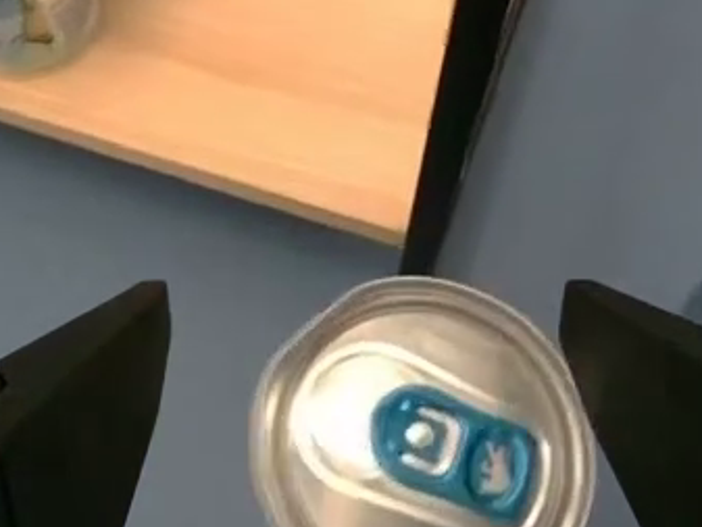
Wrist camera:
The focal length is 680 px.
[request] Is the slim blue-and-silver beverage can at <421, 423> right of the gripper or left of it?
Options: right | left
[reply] right
